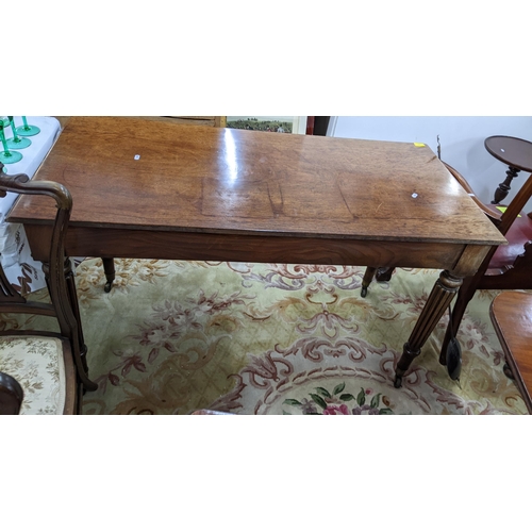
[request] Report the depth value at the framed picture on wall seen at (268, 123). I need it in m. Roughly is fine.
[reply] Roughly 2.5m from the viewpoint.
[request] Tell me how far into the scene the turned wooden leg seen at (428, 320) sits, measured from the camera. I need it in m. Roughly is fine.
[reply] 1.6m or so.
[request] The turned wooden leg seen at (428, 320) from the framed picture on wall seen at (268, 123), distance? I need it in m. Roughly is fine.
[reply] That's roughly 1.2m.
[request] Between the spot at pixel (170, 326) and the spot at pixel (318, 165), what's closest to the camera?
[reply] The spot at pixel (318, 165), by the look of it.
